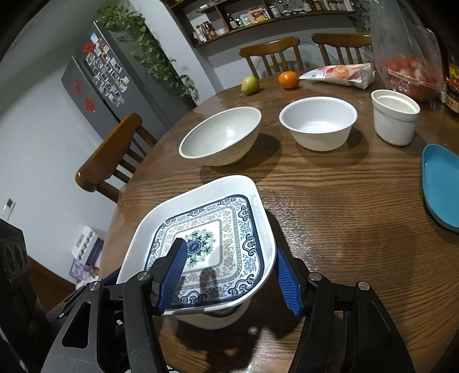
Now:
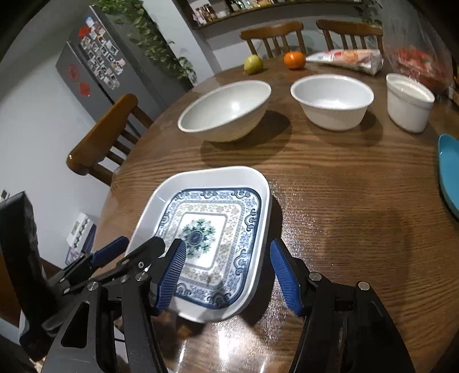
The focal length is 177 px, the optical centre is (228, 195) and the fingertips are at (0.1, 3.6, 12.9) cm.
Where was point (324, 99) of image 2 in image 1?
[311, 122]
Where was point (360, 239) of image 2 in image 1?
[338, 252]
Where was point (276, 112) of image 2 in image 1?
[268, 135]
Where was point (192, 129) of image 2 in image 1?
[191, 155]
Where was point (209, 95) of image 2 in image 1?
[206, 122]
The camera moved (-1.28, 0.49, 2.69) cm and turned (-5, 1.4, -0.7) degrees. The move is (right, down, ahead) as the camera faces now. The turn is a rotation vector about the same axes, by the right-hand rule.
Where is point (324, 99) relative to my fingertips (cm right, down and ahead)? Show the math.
Same point in image 1: (311, 122)
Lens distortion: too large to triangulate
Depth by eye ≈ 21.5 cm
Right of the camera ≈ 14.8 cm
Down from the camera ≈ -14.9 cm
Offset = (right, down, depth) - fingertips = (14.8, -14.9, 21.5) - (0.1, 3.6, 12.9) = (14.7, -18.5, 8.6) cm
Between the fingers? no
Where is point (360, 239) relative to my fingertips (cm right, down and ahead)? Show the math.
Same point in image 1: (338, 252)
Lens distortion: too large to triangulate
Depth by eye ≈ 11.6 cm
Right of the camera ≈ 11.1 cm
Down from the camera ≈ 3.7 cm
Offset = (right, down, depth) - fingertips = (11.1, 3.7, 11.6) - (0.1, 3.6, 12.9) = (11.0, 0.1, -1.3) cm
Between the fingers? no
